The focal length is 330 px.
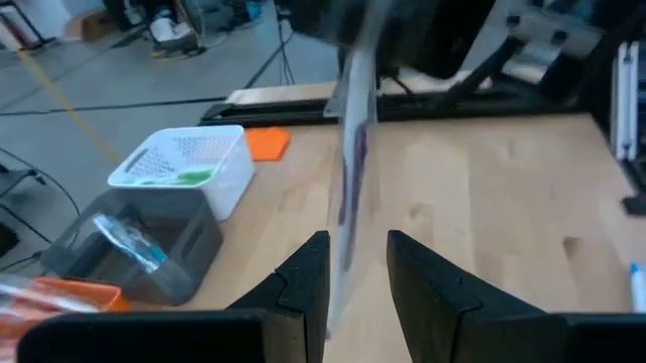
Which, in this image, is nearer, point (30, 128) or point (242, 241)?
point (242, 241)

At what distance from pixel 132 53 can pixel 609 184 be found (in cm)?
562.8

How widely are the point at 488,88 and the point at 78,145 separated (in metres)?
3.380

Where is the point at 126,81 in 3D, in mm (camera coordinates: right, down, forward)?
(-2386, -1246, 3886)

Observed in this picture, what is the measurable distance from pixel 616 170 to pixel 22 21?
719.4 cm

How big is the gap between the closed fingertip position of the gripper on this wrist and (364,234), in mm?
333

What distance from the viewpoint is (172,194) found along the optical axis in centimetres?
46.8

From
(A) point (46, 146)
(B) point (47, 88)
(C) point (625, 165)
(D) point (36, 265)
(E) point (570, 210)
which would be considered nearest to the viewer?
(E) point (570, 210)

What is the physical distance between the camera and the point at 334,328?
0.352 metres

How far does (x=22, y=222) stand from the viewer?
2.157 metres

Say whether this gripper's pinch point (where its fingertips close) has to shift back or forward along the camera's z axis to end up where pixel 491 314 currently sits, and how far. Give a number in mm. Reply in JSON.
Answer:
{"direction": "back", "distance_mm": 53}

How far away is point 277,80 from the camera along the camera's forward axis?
2939mm

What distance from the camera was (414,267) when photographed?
79 millimetres

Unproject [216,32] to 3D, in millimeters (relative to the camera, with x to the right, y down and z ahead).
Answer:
(-1515, -2116, 4512)

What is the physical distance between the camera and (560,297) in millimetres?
325

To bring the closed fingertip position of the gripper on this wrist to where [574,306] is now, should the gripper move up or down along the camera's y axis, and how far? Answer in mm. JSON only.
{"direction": "down", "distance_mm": 100}

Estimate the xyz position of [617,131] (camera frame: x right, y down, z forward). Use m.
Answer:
(0.402, -0.074, 0.445)

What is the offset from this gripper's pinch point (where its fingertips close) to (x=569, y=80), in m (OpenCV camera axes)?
(0.099, -0.066, 0.035)

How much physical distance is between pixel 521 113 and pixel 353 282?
1.346 feet

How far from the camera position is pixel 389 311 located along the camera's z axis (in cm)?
35.4

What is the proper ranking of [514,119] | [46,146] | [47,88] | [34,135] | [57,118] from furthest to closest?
1. [47,88]
2. [57,118]
3. [34,135]
4. [46,146]
5. [514,119]

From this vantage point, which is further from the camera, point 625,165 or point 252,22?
point 252,22

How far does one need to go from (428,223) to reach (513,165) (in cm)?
16.3

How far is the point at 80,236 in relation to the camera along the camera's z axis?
46.3 cm

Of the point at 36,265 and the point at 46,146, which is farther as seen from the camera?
the point at 46,146

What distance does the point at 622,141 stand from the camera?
1.446ft

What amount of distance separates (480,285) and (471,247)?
0.354 metres
